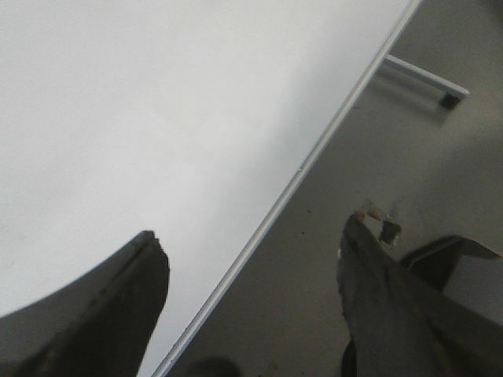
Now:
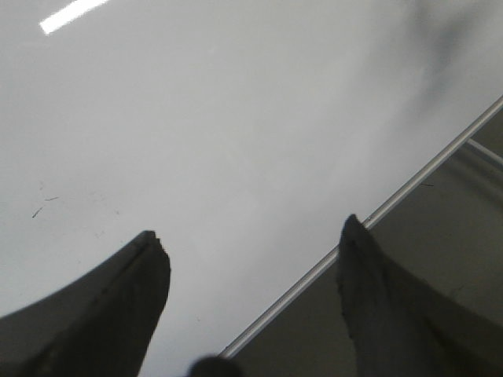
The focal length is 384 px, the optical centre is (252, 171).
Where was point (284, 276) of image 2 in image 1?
[226, 247]
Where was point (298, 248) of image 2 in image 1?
[234, 218]
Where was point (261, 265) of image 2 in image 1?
[199, 245]
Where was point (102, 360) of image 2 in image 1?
on the gripper
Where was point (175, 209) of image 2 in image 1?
[87, 218]
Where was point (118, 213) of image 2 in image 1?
[18, 241]
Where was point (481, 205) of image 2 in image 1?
[405, 116]
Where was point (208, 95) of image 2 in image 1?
[88, 84]
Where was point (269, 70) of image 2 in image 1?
[153, 40]
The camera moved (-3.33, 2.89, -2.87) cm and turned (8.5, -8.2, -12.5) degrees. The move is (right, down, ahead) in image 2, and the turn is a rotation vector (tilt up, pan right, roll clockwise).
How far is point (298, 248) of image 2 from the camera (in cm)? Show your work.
Match in image 1: (234, 218)
Lens distortion: small
Without the rotation = (234, 218) rotated by (-8.5, 8.2, 12.5) degrees = (273, 278)
Parallax in y = 278 - 248 = 30 px
Pixels from centre = 278 - 171 = 107 px
Depth = (focal length * move down - pixels from centre * move ahead) / parallax = (384 * 2.89 - 107 * (-2.87)) / 30 = (1109.76 - (-307.09)) / 30 = 1416.85 / 30 = 47.2 cm
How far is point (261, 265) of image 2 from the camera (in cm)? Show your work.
Match in image 1: (199, 245)
Lens distortion: small
Without the rotation = (199, 245) rotated by (-8.5, 8.2, 12.5) degrees = (232, 297)
Parallax in y = 297 - 265 = 32 px
Pixels from centre = 297 - 171 = 126 px
Depth = (focal length * move down - pixels from centre * move ahead) / parallax = (384 * 2.89 - 126 * (-2.87)) / 32 = (1109.76 - (-361.62)) / 32 = 1471.38 / 32 = 46.0 cm
